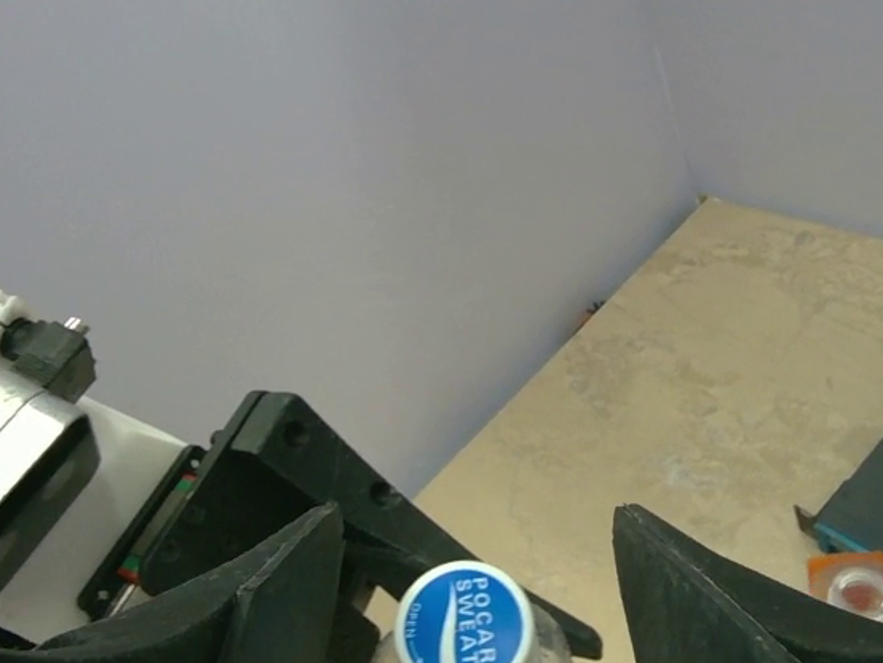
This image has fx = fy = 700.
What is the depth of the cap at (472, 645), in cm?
14.2
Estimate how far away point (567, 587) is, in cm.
62.4
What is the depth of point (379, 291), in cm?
68.3
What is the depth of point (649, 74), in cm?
78.2
